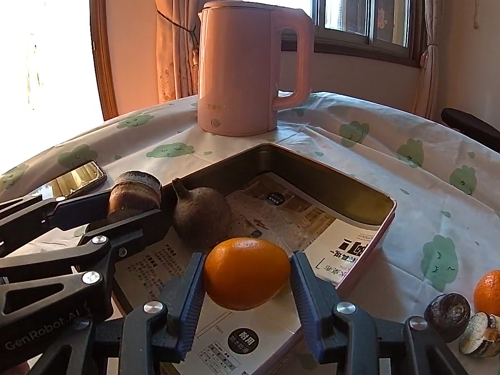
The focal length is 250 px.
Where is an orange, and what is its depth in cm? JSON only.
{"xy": [245, 270], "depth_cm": 9.8}
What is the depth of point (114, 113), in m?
0.919
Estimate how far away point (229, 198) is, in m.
0.254
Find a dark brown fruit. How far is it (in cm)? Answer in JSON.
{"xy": [448, 313], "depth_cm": 11.6}
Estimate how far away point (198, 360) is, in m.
0.125
